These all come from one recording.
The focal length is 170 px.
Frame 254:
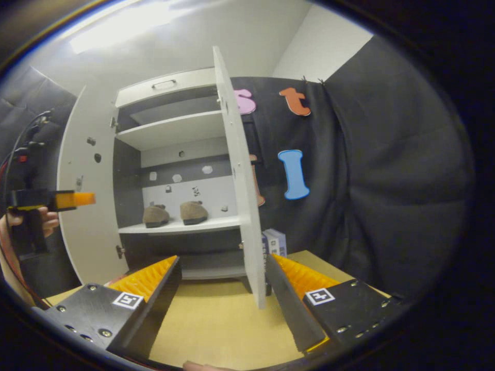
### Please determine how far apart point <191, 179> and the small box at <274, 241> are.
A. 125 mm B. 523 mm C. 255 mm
B. 523 mm

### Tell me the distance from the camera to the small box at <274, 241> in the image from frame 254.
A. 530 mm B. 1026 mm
A. 530 mm

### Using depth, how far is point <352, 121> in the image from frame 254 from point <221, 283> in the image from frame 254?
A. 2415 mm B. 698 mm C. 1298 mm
C. 1298 mm

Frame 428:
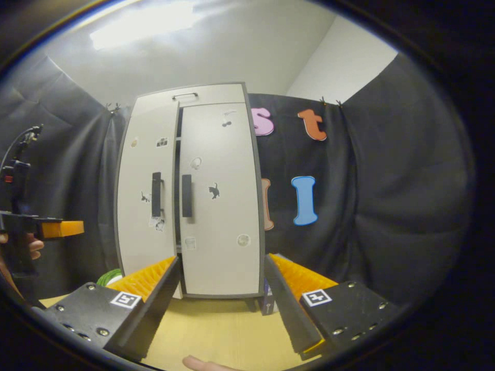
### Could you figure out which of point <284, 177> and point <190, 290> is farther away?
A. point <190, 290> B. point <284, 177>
B. point <284, 177>

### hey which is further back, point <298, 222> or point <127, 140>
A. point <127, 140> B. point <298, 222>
B. point <298, 222>

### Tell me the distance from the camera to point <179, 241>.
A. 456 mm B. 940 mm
A. 456 mm

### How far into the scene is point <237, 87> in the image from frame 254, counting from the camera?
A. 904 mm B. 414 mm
A. 904 mm

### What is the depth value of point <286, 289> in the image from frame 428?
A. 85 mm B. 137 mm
A. 85 mm

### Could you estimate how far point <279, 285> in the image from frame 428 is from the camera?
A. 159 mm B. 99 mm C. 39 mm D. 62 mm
B. 99 mm

